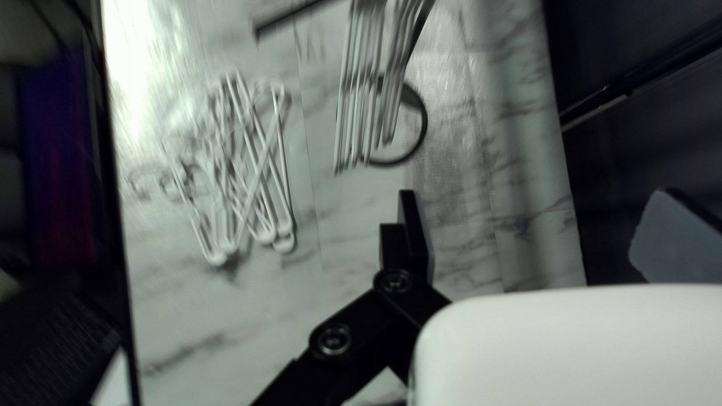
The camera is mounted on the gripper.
Tell me if the spot at pixel (256, 195) is nearer to the camera than 40 cm.
no
Quick check: how far is the spot at pixel (654, 28) from the spot at pixel (402, 109)? Report lengths in cm. A rough figure will do.
45 cm
How far back from the lens is the spot at pixel (320, 251)? Report lengths in cm. A rough figure will do.
61 cm
Estimate the distance that separates the spot at pixel (59, 71) and the spot at pixel (320, 251). Report lengths in cm. A rough figure will do.
43 cm
Can you tell how far the spot at pixel (402, 109) is from the camera? Report lengths in cm. A rough figure will do.
62 cm
Camera-to-spot at pixel (654, 28) range? Report lengths in cm. A rough figure will do.
67 cm
